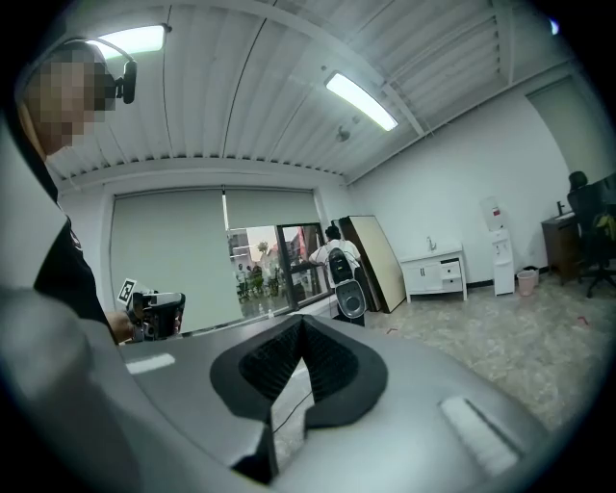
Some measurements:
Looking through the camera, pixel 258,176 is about 233 cm away.
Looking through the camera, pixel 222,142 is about 164 cm away.
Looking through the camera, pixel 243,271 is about 217 cm away.
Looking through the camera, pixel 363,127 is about 190 cm away.
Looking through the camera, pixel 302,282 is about 271 cm away.
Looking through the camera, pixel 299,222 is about 282 cm away.
